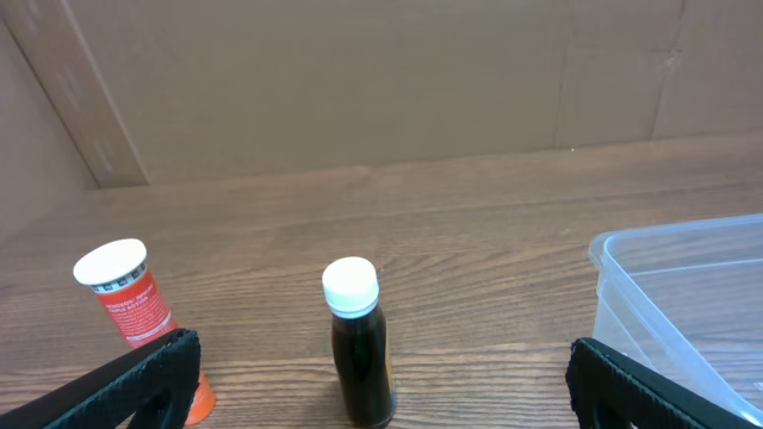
fingertips → the white cap located at (351, 285) (cm): 11.0
range to the container located at (680, 290) from gripper tips (cm): 26.6
